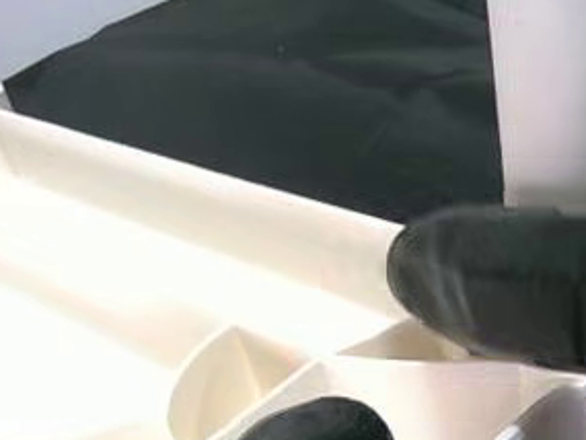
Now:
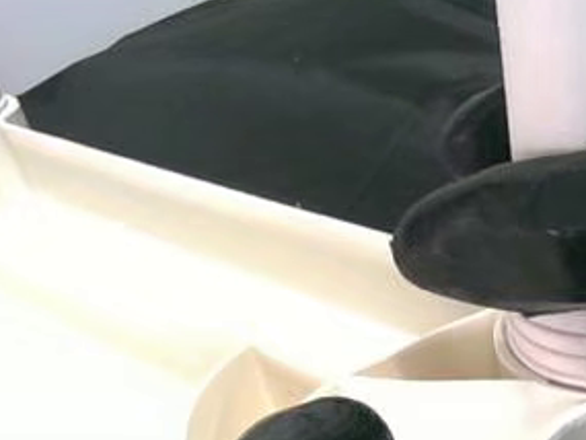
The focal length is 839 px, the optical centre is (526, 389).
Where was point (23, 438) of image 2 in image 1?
[3, 420]
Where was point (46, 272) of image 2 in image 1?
[28, 256]
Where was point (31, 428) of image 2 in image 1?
[11, 410]
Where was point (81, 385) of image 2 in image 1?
[62, 368]
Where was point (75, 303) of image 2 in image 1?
[57, 287]
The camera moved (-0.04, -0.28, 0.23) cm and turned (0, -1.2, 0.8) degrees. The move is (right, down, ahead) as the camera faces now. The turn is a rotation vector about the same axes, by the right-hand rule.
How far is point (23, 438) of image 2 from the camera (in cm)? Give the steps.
Same point in image 1: (3, 420)
Lens distortion: too large to triangulate
Depth by eye ≈ 20.5 cm
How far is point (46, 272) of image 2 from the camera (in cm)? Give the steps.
Same point in image 1: (28, 256)
Lens distortion: too large to triangulate
Depth by eye ≈ 25.4 cm
